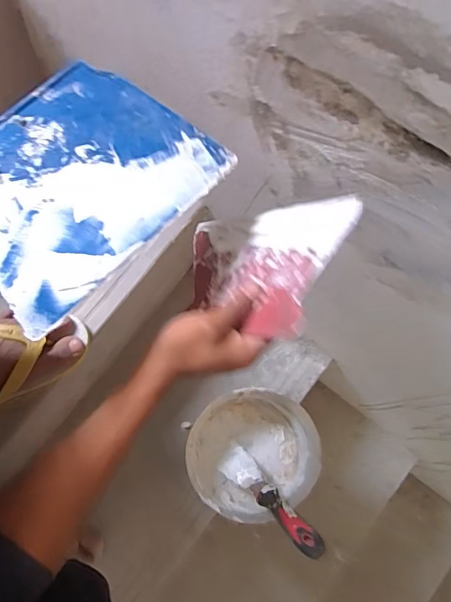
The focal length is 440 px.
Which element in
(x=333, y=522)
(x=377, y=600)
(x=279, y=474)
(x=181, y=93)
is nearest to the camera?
(x=181, y=93)

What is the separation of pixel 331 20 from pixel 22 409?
0.509 metres

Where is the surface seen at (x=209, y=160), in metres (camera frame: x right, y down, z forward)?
(-0.017, -0.112, 0.382)

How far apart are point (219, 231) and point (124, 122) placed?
132mm

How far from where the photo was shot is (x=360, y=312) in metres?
0.573

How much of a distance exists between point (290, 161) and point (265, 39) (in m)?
0.109

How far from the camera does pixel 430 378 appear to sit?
1.943 ft

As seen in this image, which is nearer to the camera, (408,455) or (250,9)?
(250,9)

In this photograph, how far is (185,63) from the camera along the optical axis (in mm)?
403

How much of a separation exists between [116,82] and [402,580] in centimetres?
106.0

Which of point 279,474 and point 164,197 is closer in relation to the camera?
point 164,197

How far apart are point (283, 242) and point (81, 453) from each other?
246 millimetres

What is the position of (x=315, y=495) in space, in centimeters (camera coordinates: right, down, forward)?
(16.8, 38.0, 82.8)

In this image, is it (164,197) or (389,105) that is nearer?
(389,105)

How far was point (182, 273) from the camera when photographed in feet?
2.230

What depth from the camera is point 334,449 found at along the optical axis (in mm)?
873

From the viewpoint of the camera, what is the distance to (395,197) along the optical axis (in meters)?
0.373

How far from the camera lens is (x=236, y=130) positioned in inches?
16.88

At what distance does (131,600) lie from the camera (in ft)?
1.910

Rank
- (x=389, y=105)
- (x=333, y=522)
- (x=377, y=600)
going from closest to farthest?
(x=389, y=105) → (x=333, y=522) → (x=377, y=600)

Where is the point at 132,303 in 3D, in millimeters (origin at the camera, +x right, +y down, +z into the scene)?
(-144, 9, 654)

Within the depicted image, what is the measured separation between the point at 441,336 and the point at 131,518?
492 millimetres

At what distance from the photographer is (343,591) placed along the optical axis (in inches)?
36.74
